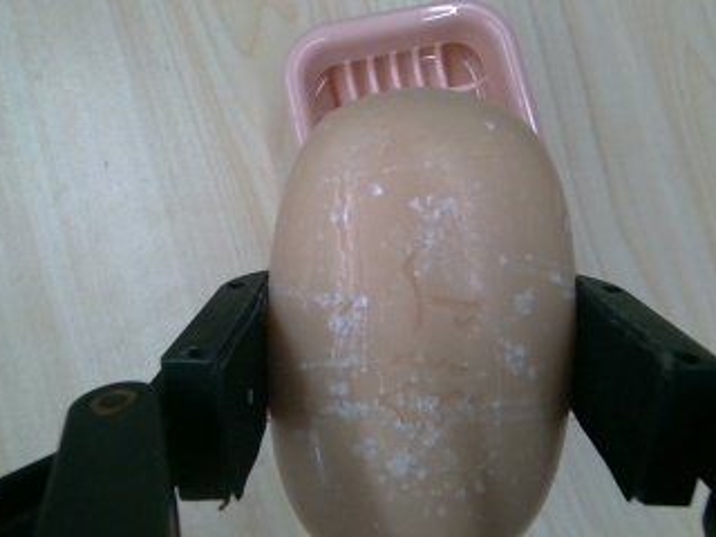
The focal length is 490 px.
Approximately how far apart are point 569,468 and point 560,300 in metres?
0.152

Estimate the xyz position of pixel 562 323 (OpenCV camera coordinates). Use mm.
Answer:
(34, 9, 80)

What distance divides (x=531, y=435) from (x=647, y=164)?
17.5 cm

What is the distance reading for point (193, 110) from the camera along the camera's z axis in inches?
7.77

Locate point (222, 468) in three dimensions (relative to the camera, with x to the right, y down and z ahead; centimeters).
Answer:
(-1.9, 2.8, 6.9)

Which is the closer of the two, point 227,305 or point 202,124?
point 227,305

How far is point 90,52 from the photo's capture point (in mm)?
197

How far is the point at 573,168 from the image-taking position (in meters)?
0.204

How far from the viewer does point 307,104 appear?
0.167m

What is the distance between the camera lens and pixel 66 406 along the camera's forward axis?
0.623ft

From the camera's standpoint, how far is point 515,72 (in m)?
0.170

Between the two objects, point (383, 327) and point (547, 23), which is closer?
point (383, 327)

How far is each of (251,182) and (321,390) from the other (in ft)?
0.451

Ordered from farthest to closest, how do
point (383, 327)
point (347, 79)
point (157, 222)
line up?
point (157, 222) > point (347, 79) > point (383, 327)

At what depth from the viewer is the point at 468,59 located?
17.5 centimetres

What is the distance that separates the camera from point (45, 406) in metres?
0.190

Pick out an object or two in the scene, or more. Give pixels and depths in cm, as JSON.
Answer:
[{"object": "bar", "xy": [421, 312], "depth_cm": 7.2}]

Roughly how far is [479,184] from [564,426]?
0.046 metres
